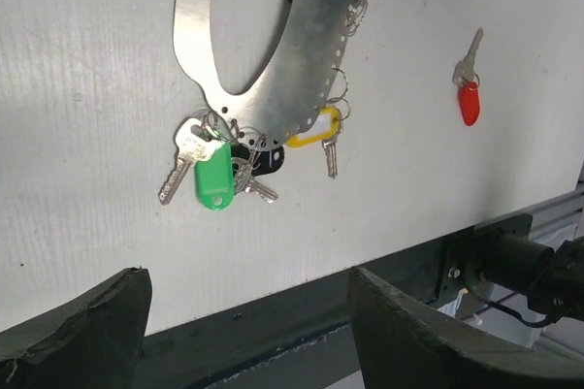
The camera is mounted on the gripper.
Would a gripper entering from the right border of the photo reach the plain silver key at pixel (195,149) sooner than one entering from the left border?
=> No.
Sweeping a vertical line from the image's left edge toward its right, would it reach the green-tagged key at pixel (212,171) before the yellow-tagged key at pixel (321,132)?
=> Yes.
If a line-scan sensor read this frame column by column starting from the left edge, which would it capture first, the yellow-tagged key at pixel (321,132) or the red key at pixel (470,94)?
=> The yellow-tagged key.
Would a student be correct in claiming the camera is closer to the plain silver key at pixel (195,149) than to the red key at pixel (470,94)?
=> Yes.
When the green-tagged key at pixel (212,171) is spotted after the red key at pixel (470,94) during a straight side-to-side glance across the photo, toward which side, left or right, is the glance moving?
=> Left.
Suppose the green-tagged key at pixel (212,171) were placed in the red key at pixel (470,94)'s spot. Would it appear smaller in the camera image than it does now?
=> Yes.
